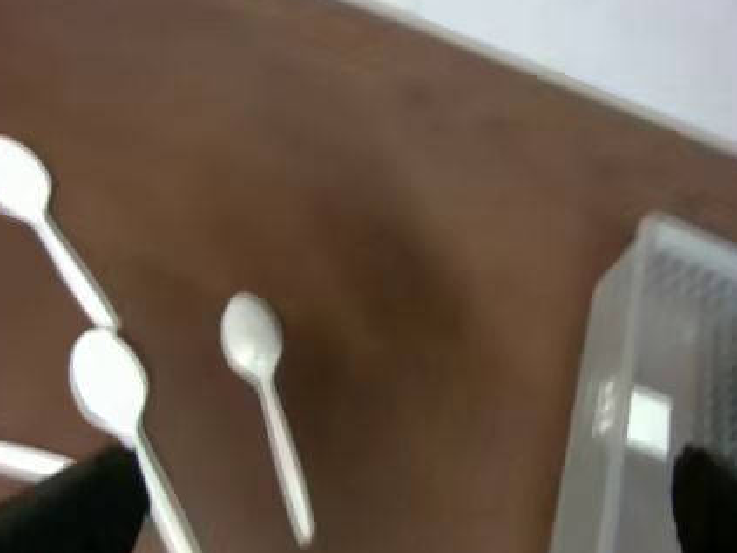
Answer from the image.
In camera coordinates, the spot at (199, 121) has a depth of 47.4 cm.
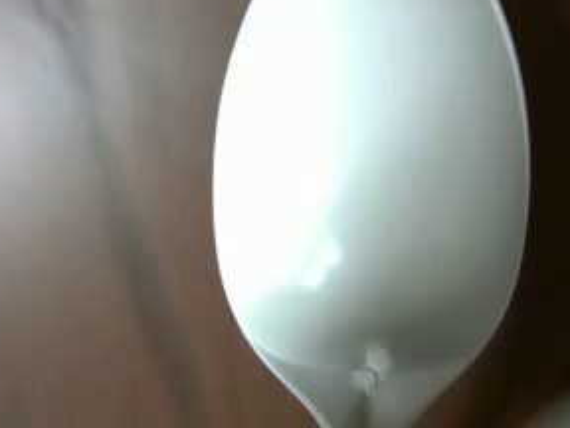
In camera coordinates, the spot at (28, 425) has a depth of 15.7 cm.
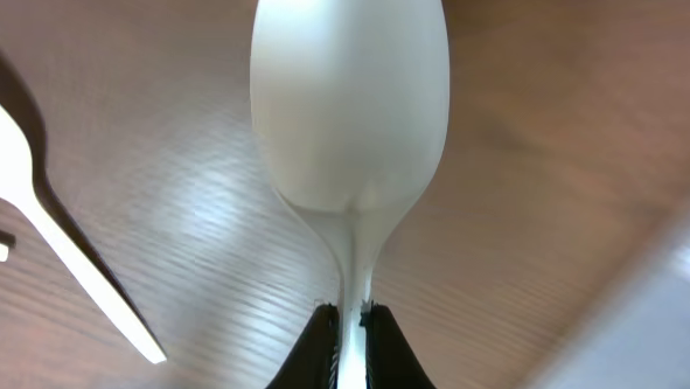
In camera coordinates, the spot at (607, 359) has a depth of 22.3 cm.
